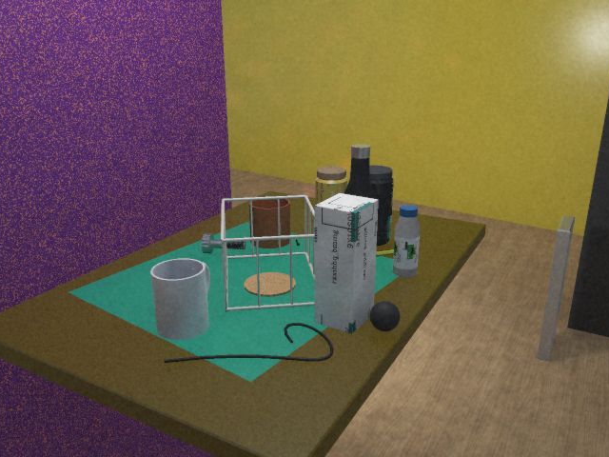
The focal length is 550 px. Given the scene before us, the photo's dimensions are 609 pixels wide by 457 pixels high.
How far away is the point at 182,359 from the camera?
0.71 meters

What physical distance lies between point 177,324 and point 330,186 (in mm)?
411

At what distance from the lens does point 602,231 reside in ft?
7.41

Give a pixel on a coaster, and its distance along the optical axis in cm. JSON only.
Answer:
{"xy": [269, 284], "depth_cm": 92.0}

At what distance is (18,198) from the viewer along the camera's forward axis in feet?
3.23

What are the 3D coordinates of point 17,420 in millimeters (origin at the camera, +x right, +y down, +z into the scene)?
(-557, 372, 1057)

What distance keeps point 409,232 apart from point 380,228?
0.15 metres

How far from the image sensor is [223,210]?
92.3 cm

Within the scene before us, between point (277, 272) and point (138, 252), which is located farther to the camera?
point (138, 252)

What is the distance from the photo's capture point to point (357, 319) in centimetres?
78.1

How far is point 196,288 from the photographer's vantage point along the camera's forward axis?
75.0 centimetres

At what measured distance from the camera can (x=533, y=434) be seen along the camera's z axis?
1808 millimetres

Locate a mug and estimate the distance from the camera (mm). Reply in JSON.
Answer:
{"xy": [181, 298], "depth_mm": 741}

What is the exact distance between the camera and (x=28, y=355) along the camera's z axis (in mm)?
729

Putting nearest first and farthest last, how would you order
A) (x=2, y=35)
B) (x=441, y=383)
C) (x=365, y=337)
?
1. (x=365, y=337)
2. (x=2, y=35)
3. (x=441, y=383)

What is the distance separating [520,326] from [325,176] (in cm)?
178.8

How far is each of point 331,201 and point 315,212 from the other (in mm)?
31

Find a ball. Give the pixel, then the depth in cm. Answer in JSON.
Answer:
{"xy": [384, 316], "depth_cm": 76.0}

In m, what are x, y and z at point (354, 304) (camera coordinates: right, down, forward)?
(0.069, 0.105, 0.763)
